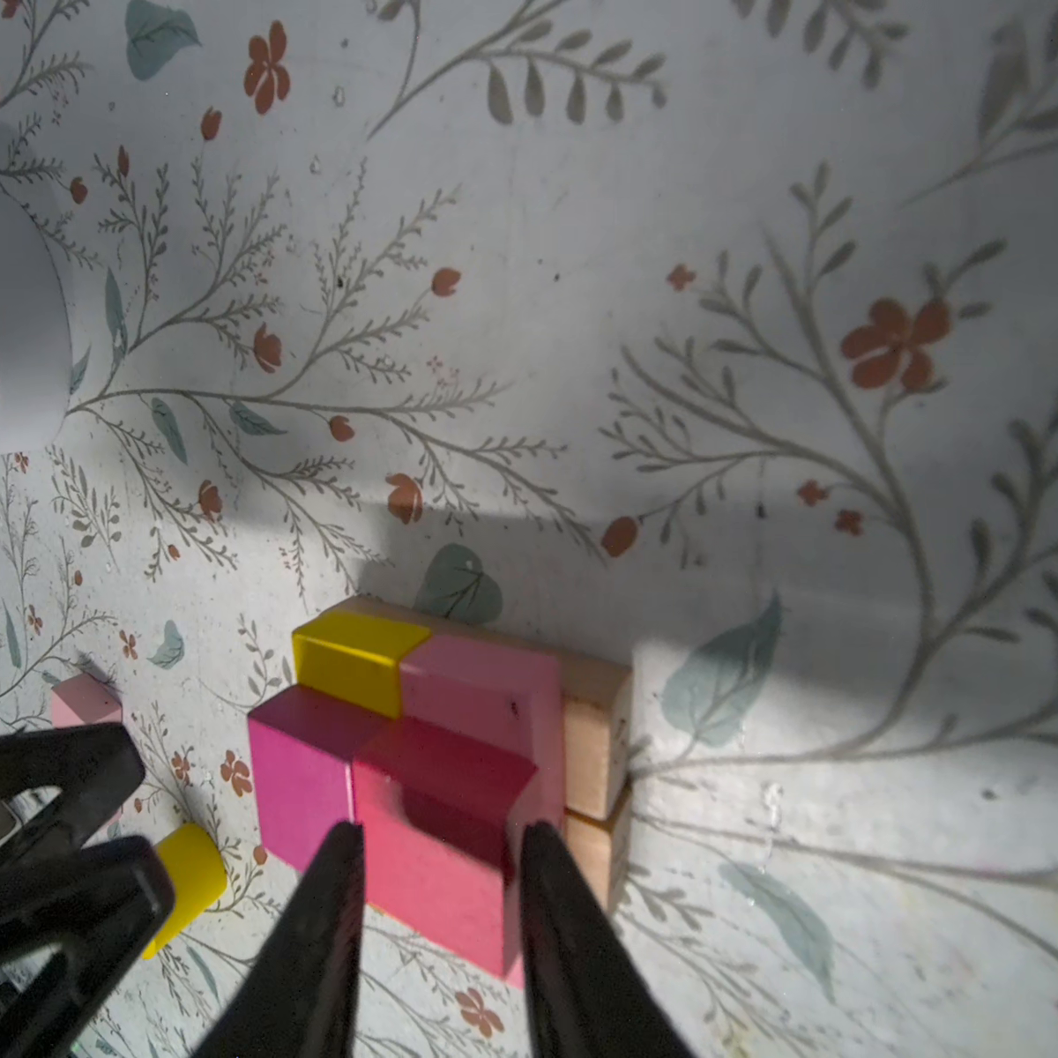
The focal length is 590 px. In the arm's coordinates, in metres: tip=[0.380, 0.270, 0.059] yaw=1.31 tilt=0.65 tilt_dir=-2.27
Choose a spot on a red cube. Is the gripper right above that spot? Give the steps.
Red cube: pixel (433, 904)
Going straight down, the gripper lands at: (446, 844)
Offset right in the picture ≈ -0.004 m
Offset up in the picture ≈ -0.013 m
Picture right, in the arm's axes = (cos(yaw), sin(yaw)) = (cos(1.31), sin(1.31)) = (0.258, 0.966)
Picture up, in the arm's axes = (-sin(yaw), cos(yaw)) = (-0.966, 0.258)
Move = offset right · picture right + offset up · picture up = -0.004 · (0.258, 0.966) + (-0.013) · (-0.966, 0.258) = (0.012, -0.007) m
New position = tip + move = (0.380, 0.270) + (0.012, -0.007) = (0.392, 0.263) m
Length of the move = √(0.012² + (-0.007)²) = 0.014 m
Lined up (within 0.02 m)? 0.014 < 0.02, so yes
